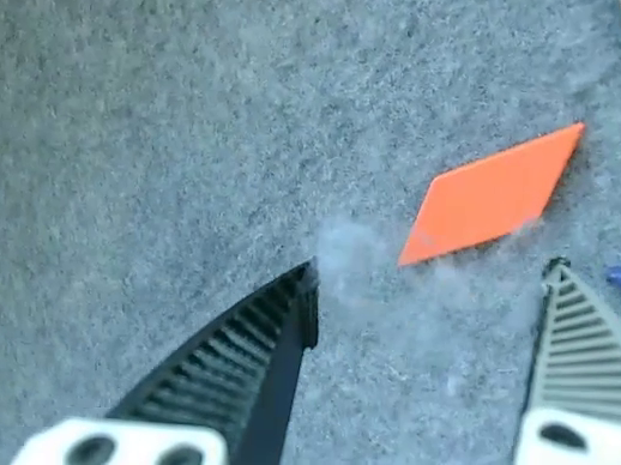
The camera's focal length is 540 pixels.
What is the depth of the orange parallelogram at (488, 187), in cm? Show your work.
True size ≈ 2.5 cm
Edges: (478, 160), (507, 234)
Size in the image = √((507 - 478)² + (234 - 160)²) = 79 px
Depth = focal length × true size / size in the image = 540 × 2.5 / 79 = 17.1 cm
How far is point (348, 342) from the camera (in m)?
0.209
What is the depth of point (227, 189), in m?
0.224
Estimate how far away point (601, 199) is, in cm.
16.5
